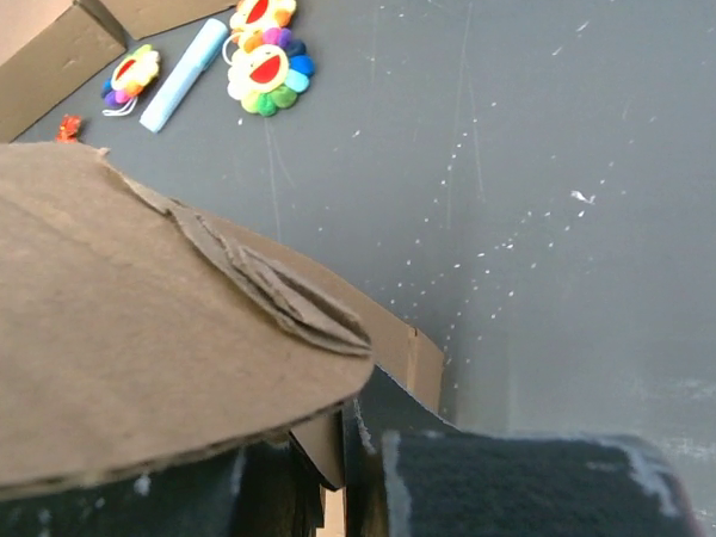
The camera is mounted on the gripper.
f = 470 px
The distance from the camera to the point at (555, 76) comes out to 30 cm.
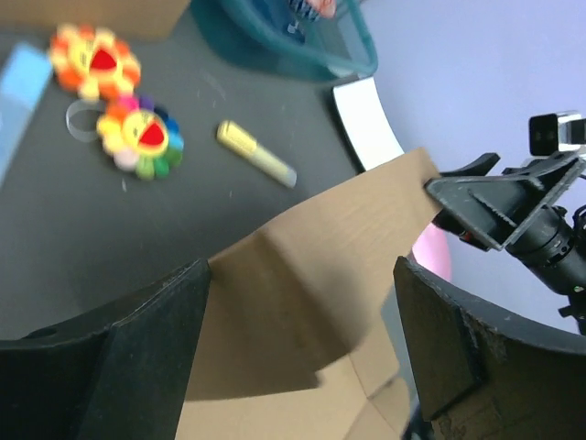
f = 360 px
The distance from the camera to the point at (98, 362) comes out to 7 cm.
